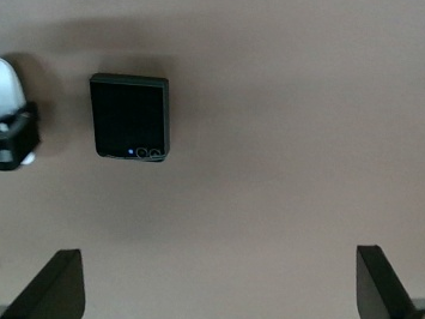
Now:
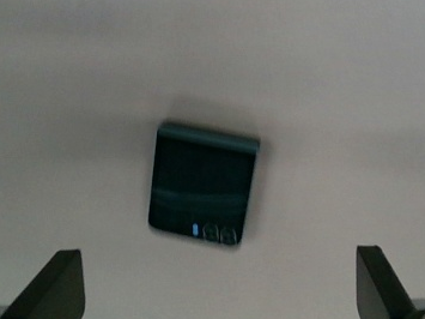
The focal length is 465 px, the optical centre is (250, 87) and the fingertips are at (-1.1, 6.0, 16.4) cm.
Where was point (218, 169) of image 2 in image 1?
[138, 103]
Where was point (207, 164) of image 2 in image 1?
[130, 100]
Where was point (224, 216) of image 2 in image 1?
[150, 140]
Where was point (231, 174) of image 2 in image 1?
[149, 106]
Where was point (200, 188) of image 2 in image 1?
[128, 120]
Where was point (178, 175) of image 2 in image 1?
[111, 111]
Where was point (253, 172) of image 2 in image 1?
[165, 102]
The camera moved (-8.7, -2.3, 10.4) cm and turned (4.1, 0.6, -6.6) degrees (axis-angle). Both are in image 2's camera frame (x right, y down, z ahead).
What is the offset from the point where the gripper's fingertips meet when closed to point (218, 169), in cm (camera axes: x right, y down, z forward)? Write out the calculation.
Same point in image 1: (138, 103)
Lens distortion: small
Corrected for the turn = (138, 103) rotated by (-4.1, -0.6, 6.6) degrees = (129, 123)
Shift in x = 129 − 218 = -89 px
Pixels from centre = 129 − 250 = -121 px
Depth = (focal length × move right − pixels from centre × move ahead) ÷ shift = (465 × (-8.7) − (-121) × 10.4) ÷ (-89) = (-4045.5 − (-1258.4)) ÷ (-89) = -2787.1 ÷ (-89) = 31.3 cm
Right of the camera = (x − centre x) × depth ÷ focal length = (218 − 250) × 31.3 ÷ 465 = -2.2 cm
Down from the camera = (y − centre y) × depth ÷ focal length = (169 − 87) × 31.3 ÷ 465 = 5.5 cm
Offset = (right, down, depth) − fingertips = (-2.2, 5.5, 31.3) − (-1.1, 6.0, 16.4) = (-1.1, -0.5, 14.9) cm
Is that point where the fingertips would close? no
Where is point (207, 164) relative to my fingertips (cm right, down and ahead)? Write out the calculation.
Same point in image 1: (130, 100)
Lens distortion: small
Corrected for the turn = (130, 100) rotated by (-4.1, -0.6, 6.6) degrees = (122, 119)
Shift in x = 122 − 207 = -85 px
Pixels from centre = 122 − 250 = -128 px
Depth = (focal length × move right − pixels from centre × move ahead) ÷ shift = (465 × (-8.7) − (-128) × 10.4) ÷ (-85) = (-4045.5 − (-1331.2)) ÷ (-85) = -2714.3 ÷ (-85) = 31.9 cm
Right of the camera = (x − centre x) × depth ÷ focal length = (207 − 250) × 31.9 ÷ 465 = -2.9 cm
Down from the camera = (y − centre y) × depth ÷ focal length = (164 − 87) × 31.9 ÷ 465 = 5.3 cm
Offset = (right, down, depth) − fingertips = (-2.9, 5.3, 31.9) − (-1.1, 6.0, 16.4) = (-1.8, -0.7, 15.5) cm
Is that point where the fingertips would close? no
